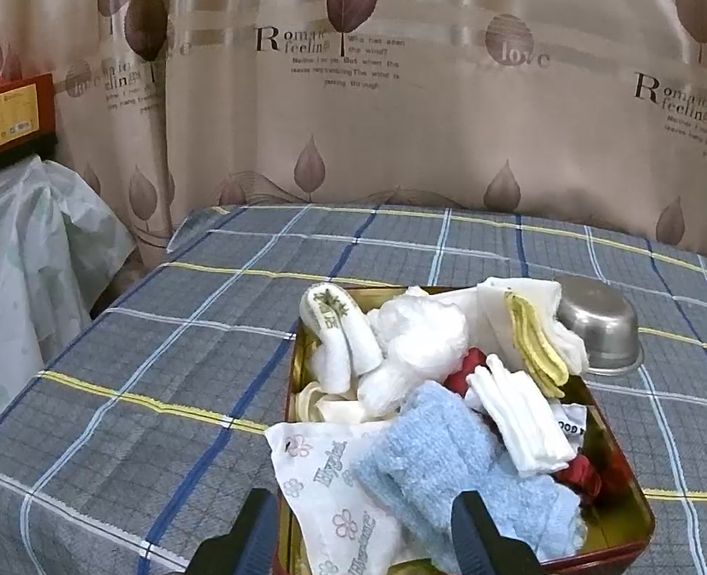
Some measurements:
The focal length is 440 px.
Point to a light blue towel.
column 443, row 467
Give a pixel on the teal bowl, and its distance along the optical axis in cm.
no teal bowl in this image
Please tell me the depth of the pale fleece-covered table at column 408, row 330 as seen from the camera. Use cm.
no pale fleece-covered table in this image
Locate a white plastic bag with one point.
column 421, row 336
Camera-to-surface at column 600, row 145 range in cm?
54.3
